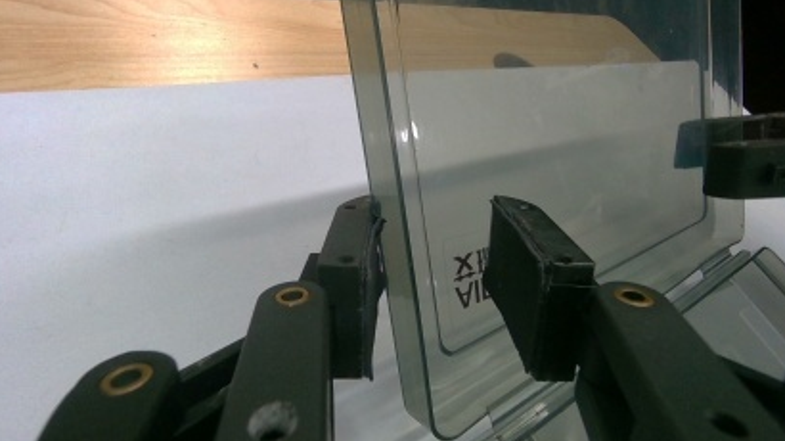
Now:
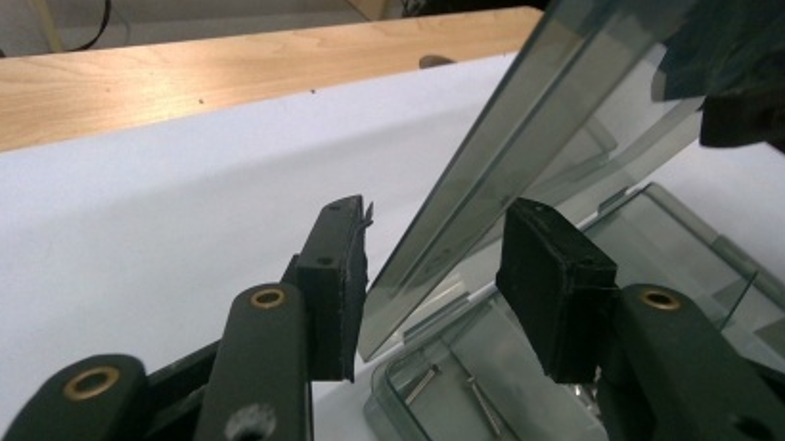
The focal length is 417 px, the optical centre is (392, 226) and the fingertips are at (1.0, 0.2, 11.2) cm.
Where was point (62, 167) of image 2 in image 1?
[91, 121]
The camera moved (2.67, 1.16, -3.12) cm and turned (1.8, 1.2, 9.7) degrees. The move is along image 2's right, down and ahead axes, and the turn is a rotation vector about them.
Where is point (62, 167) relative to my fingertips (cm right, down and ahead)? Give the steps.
Match in image 1: (91, 121)
Lens distortion: small
Without the rotation = (91, 121) rotated by (-1.8, -1.2, -9.7) degrees = (67, 187)
Shift in y = 187 − 167 = 20 px
Pixels from centre = 187 − 226 = -39 px
Depth = (focal length × move down − pixels from centre × move ahead) ÷ shift = (417 × 1.16 − (-39) × (-3.12)) ÷ 20 = (483.72 − 121.68) ÷ 20 = 362.04 ÷ 20 = 18.1 cm
Right of the camera ≈ -14.5 cm
Down from the camera ≈ -2.6 cm
From the fingertips = (right, down, depth) − fingertips = (-14.5, -2.6, 18.1) − (1.0, 0.2, 11.2) = (-15.5, -2.8, 6.9) cm
Would the fingertips close on that exact spot? no
